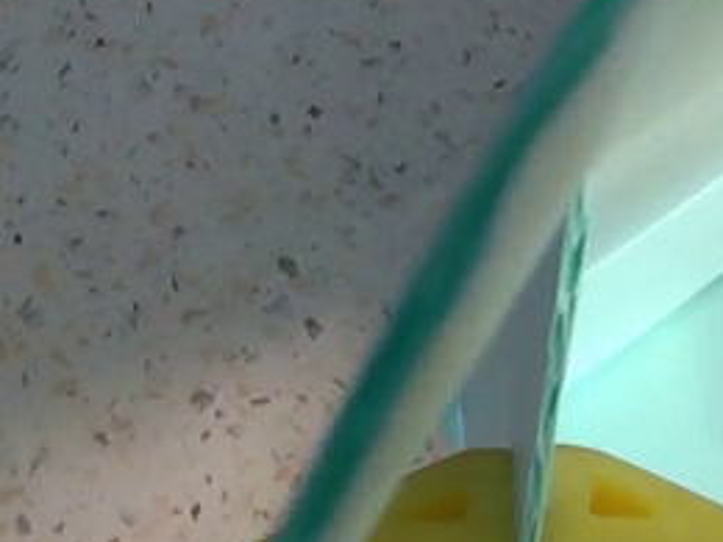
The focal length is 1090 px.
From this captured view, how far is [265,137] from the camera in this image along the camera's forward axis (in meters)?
0.206

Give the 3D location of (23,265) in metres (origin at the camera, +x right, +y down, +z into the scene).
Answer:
(-0.059, -0.002, 0.202)

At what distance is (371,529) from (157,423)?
0.406 ft

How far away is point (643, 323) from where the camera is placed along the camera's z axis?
19.4 cm

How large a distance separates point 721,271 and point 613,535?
132 mm

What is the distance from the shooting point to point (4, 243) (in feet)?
0.665

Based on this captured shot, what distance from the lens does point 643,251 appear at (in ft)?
0.584

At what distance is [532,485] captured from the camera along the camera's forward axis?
80 mm

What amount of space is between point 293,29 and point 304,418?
7.3cm

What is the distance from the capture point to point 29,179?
0.672 feet

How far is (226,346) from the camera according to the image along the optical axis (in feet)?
0.653

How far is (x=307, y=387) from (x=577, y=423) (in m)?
0.048

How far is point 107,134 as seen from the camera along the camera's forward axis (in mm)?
206

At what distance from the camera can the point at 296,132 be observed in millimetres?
206

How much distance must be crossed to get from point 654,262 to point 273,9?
8.8 centimetres

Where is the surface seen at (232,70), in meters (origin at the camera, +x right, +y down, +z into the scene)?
(-0.024, -0.038, 0.208)

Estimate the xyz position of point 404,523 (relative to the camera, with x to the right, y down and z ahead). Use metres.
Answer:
(0.003, 0.017, 0.079)
